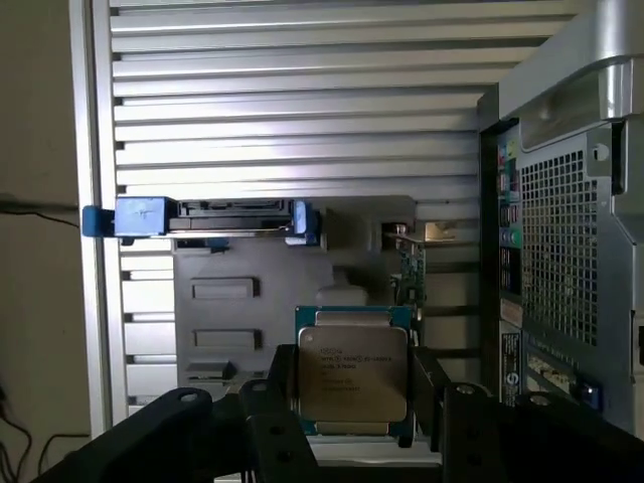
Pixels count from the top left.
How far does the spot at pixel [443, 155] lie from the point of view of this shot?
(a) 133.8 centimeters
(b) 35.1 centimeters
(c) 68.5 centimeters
(b) 35.1 centimeters
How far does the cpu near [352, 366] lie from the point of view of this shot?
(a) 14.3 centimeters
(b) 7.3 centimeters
(a) 14.3 centimeters
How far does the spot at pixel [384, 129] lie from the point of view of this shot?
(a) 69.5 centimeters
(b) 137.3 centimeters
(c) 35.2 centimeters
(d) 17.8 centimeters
(c) 35.2 centimeters
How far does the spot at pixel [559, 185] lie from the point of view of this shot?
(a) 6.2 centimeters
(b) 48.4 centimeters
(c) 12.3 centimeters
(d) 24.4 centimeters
(d) 24.4 centimeters
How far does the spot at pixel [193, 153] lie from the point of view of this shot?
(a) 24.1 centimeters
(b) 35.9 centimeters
(b) 35.9 centimeters
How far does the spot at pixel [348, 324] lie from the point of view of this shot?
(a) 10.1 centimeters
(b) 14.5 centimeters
(b) 14.5 centimeters
